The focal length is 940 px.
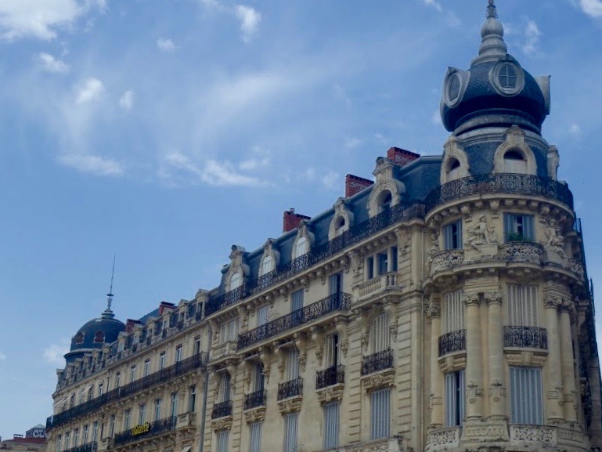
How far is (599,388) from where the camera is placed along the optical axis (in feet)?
132

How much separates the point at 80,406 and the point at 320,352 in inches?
1171

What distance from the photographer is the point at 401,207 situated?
35821 mm

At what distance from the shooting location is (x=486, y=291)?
31.9 metres

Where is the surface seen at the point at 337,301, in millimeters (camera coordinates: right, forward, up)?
(1460, 38097, -3078)

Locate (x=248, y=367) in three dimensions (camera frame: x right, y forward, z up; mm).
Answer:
(-2424, 43473, -6513)

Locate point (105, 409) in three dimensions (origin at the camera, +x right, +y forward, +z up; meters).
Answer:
(-12.14, 58.39, -11.36)

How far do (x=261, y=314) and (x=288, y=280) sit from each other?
334 cm

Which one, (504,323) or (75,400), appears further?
(75,400)

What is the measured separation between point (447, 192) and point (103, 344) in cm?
3663

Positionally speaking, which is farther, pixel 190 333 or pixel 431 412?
pixel 190 333

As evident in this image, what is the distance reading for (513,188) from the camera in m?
33.1

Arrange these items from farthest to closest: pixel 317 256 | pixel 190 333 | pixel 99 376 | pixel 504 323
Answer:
pixel 99 376 → pixel 190 333 → pixel 317 256 → pixel 504 323

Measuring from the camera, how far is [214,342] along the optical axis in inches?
1873

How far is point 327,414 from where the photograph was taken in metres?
37.2

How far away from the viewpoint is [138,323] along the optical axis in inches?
2509

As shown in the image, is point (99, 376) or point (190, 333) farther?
point (99, 376)

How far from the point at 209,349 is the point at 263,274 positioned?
5824 millimetres

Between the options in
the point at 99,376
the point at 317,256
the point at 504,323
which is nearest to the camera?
the point at 504,323

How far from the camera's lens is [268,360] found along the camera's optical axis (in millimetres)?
41810

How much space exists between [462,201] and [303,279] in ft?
33.6

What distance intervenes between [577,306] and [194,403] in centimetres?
2166

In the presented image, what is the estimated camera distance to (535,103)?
121 feet
